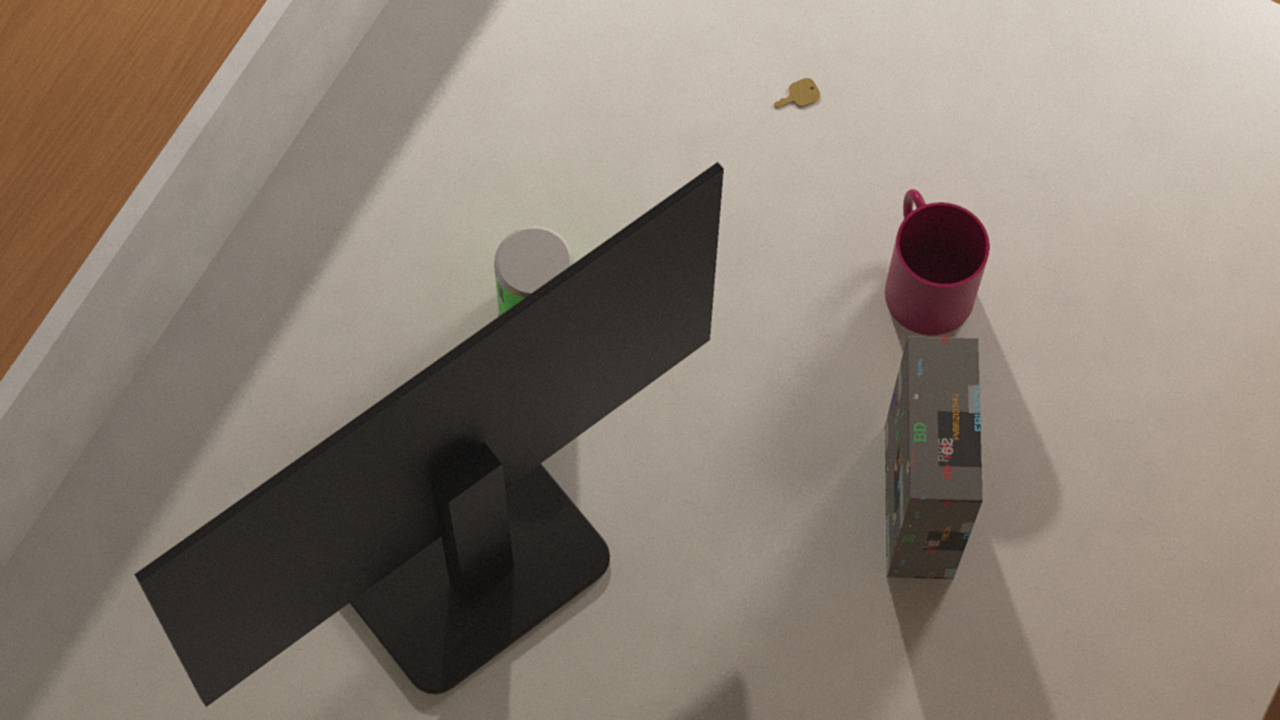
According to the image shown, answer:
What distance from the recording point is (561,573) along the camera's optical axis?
243.1 centimetres

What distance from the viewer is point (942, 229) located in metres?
2.515

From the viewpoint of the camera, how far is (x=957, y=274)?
8.396 feet

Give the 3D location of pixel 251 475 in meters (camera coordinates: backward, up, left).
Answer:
(-2.477, -0.108, 0.363)

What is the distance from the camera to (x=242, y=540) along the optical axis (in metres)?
2.009

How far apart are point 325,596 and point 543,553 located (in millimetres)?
271

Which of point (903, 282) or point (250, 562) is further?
point (903, 282)

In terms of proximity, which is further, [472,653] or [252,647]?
[472,653]

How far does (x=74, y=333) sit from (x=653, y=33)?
681 mm

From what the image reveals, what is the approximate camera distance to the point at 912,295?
8.114ft

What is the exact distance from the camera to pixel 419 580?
2428 millimetres

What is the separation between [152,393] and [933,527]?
752 millimetres

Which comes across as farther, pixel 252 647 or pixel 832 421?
pixel 832 421

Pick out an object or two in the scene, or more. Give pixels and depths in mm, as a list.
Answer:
- monitor [450, 477]: 2179 mm
- key [801, 93]: 2636 mm

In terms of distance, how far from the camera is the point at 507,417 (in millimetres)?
2189

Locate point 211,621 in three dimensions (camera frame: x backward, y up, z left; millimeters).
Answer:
(-2099, -207, 339)

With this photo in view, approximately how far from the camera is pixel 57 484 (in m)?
2.466

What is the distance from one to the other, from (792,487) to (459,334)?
351 mm
